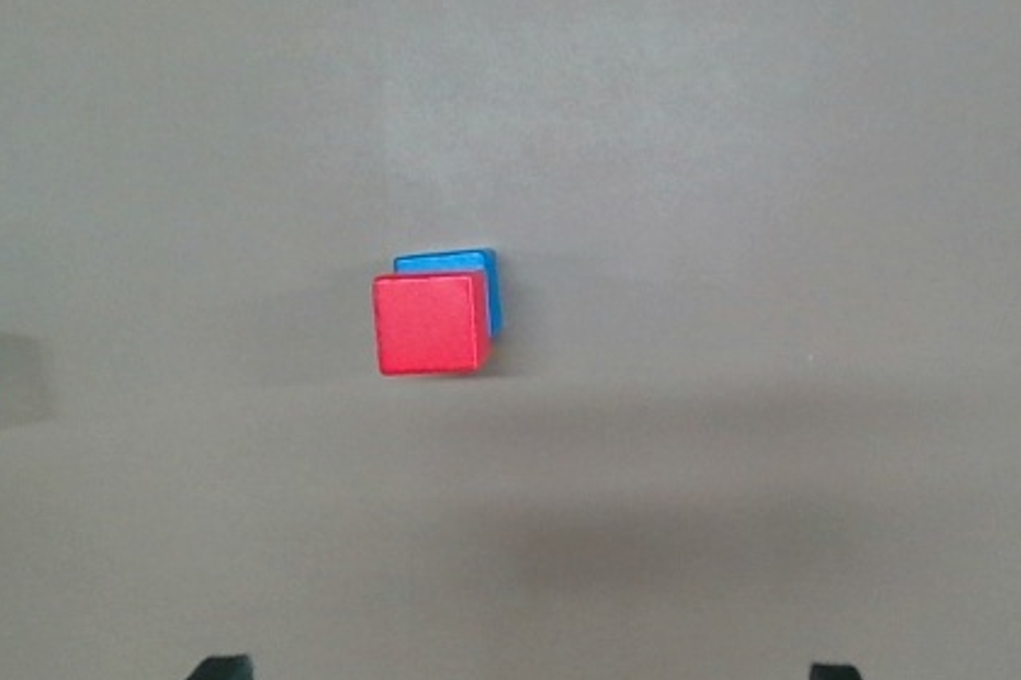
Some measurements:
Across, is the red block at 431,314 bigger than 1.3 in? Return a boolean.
true
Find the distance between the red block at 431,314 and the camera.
18.1 in
